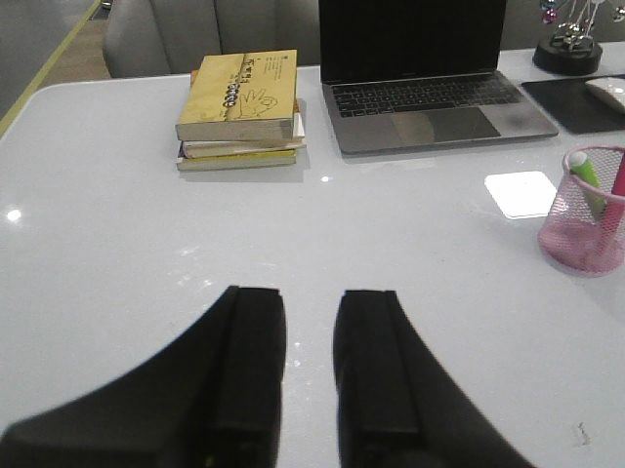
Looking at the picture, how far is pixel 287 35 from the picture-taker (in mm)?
1062

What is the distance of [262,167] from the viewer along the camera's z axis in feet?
2.054

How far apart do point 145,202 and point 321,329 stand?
0.277 m

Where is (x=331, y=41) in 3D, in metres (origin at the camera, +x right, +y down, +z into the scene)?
(0.029, -0.270, 0.759)

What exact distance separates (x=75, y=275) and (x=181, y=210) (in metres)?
0.131

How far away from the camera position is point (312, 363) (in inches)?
15.93

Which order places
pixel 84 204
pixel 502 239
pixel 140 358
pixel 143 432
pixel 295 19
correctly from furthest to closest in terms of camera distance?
1. pixel 295 19
2. pixel 84 204
3. pixel 502 239
4. pixel 140 358
5. pixel 143 432

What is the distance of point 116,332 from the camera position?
43.2 centimetres

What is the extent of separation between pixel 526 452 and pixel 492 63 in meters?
0.644

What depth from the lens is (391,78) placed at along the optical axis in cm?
79.9

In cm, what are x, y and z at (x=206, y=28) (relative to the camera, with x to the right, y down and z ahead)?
(-23.5, -40.5, 106.1)

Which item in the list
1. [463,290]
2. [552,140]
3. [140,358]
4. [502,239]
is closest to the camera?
[140,358]

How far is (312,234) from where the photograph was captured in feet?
1.726

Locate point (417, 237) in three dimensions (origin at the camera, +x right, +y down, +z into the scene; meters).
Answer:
(0.113, 0.027, 0.520)

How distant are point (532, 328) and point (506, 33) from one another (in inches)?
33.51

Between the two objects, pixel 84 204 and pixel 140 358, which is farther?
pixel 84 204

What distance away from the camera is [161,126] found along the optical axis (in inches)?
27.99

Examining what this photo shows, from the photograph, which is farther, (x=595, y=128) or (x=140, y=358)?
(x=595, y=128)

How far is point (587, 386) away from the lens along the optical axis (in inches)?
15.22

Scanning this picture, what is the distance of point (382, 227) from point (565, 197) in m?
0.182

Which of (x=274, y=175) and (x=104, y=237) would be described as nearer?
(x=104, y=237)

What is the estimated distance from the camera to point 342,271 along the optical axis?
1.588 ft

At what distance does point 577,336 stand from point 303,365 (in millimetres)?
241
